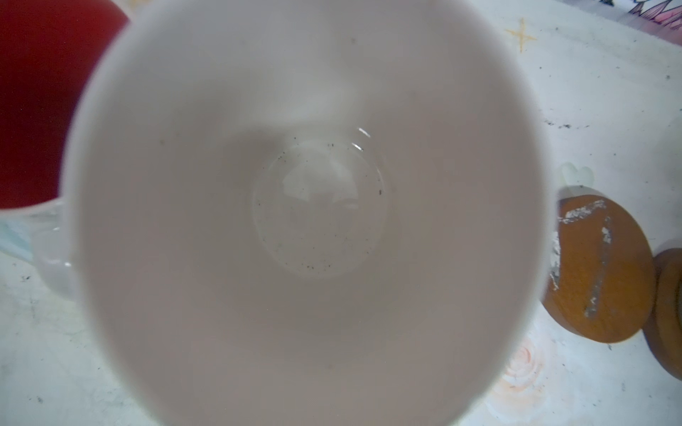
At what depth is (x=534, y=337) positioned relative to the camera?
0.620 feet

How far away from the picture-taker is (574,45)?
236 millimetres

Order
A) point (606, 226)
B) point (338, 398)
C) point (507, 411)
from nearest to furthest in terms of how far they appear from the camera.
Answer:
point (338, 398)
point (507, 411)
point (606, 226)

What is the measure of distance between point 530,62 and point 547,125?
2.32 inches

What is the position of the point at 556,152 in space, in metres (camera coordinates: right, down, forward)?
(0.203, -0.044, 0.216)

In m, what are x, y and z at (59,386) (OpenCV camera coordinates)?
(-0.160, 0.100, 0.141)

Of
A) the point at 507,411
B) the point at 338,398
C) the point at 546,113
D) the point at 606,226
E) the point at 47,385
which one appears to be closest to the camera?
the point at 338,398

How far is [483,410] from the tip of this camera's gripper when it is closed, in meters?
0.17

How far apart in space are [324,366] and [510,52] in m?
0.29

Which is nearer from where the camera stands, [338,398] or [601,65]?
[338,398]

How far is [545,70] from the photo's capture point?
22.7 cm

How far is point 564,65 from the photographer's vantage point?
231 millimetres

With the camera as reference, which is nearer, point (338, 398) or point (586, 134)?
point (338, 398)

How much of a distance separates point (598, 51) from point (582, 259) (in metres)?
0.20

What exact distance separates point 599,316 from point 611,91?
203 mm

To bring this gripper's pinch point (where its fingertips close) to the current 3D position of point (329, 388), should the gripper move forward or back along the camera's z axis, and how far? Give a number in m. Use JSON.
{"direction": "back", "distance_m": 0.023}

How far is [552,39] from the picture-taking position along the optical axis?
23.3 centimetres

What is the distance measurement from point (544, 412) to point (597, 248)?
0.13 metres

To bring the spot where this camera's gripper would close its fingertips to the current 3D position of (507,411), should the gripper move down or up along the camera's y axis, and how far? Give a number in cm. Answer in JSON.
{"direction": "down", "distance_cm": 9.3}

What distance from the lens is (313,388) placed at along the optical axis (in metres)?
0.06

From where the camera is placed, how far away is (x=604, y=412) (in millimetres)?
190

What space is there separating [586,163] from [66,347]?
0.42m

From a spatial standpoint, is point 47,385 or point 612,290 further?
point 612,290

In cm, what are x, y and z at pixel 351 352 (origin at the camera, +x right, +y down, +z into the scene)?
(0.5, 3.7, 6.5)

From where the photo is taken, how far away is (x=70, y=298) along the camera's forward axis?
0.482 feet

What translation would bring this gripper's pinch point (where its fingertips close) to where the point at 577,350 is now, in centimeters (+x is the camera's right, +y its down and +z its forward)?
(19.9, 5.9, 9.9)

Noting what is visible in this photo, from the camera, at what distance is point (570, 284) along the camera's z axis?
187 mm
